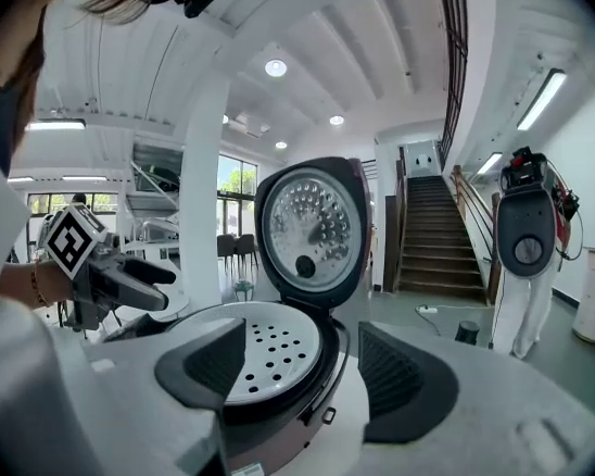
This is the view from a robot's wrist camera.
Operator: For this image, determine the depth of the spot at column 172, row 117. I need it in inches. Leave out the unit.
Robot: 70.4
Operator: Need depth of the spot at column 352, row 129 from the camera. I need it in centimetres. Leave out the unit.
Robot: 527.3
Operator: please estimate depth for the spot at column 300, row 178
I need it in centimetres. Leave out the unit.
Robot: 28.9
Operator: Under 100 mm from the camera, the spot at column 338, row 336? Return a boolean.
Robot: false
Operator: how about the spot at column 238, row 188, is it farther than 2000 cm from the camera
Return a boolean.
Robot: false
